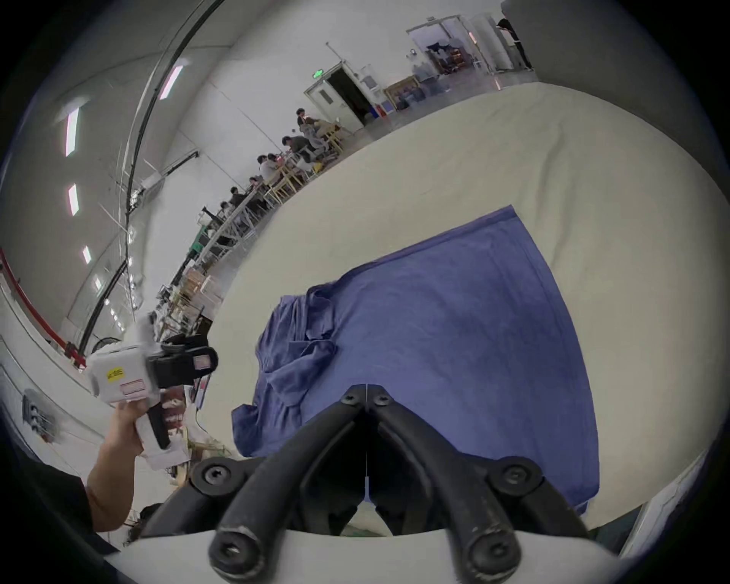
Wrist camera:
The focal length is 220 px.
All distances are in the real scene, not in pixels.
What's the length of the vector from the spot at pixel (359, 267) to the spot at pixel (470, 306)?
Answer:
Best guess: 0.243 m.
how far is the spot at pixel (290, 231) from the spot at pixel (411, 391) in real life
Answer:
Somewhere around 0.864 m.
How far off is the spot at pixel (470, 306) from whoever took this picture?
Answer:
Maybe 0.256 m.
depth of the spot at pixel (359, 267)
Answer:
0.436 m from the camera.
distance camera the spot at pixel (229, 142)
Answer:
Roughly 5.596 m from the viewpoint.
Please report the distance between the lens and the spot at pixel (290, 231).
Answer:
About 0.906 m from the camera.
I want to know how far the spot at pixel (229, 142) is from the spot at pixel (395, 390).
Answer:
That's roughly 9.210 m.
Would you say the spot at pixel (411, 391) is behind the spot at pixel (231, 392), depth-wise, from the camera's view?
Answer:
No
